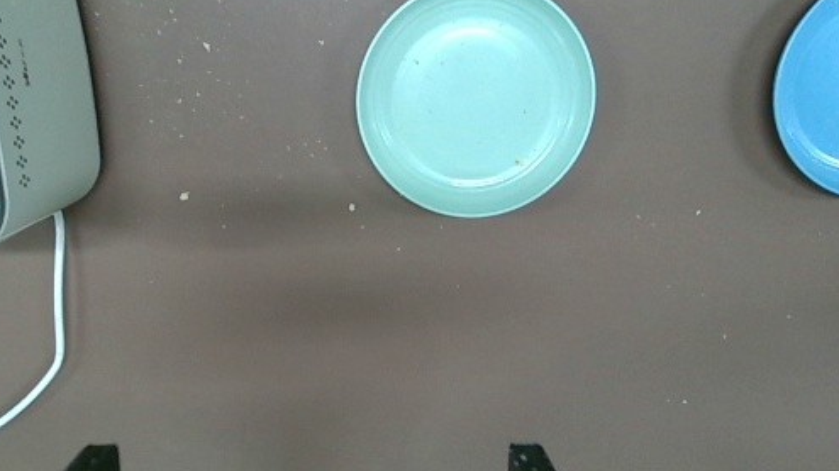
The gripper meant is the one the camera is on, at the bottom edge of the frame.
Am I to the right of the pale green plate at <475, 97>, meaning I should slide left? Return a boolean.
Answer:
false
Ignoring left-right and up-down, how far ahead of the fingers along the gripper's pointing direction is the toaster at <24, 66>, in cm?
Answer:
29.5 cm
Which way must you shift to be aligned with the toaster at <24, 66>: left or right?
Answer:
left
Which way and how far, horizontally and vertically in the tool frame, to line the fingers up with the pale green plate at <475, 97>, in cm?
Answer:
11.0 cm right, then 12.2 cm up
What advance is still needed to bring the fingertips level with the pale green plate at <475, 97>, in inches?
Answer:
16.1 in
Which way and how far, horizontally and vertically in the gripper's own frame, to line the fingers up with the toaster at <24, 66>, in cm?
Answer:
21.8 cm left, then 13.4 cm up
